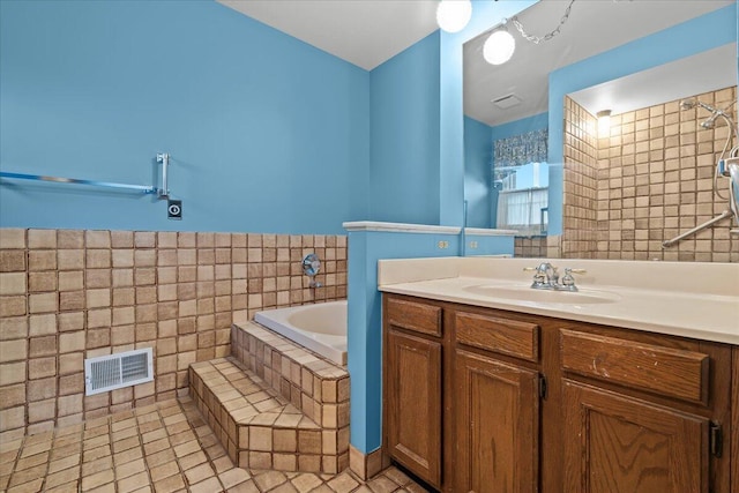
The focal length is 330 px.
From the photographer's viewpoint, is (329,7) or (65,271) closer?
(65,271)

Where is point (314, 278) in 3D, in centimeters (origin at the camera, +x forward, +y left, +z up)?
(248, 41, -24)

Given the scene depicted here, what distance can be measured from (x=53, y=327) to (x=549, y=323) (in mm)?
2126

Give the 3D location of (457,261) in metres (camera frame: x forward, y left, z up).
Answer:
(1.80, -0.48, -0.08)

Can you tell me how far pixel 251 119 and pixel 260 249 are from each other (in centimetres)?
87

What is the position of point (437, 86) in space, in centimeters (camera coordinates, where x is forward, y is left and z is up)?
(209, -43, 102)

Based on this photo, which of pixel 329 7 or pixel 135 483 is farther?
pixel 329 7

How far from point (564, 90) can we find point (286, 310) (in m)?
1.99

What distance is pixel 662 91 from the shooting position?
122cm

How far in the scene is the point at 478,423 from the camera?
106 centimetres

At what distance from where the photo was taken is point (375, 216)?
2695 millimetres

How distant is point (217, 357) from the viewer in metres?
2.05

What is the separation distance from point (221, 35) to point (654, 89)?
7.47 ft

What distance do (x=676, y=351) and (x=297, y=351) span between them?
1415 millimetres

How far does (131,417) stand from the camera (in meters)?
1.72

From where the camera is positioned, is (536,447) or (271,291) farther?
(271,291)

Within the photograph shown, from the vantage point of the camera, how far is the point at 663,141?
3.99ft

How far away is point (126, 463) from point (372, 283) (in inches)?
49.6

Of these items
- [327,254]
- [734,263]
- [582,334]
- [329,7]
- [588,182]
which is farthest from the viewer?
[327,254]

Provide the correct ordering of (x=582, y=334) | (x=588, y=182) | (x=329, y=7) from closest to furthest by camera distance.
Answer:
(x=582, y=334)
(x=588, y=182)
(x=329, y=7)

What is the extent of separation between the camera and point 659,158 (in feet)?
4.00

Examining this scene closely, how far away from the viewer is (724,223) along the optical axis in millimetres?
1104

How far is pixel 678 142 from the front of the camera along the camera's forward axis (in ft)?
3.89
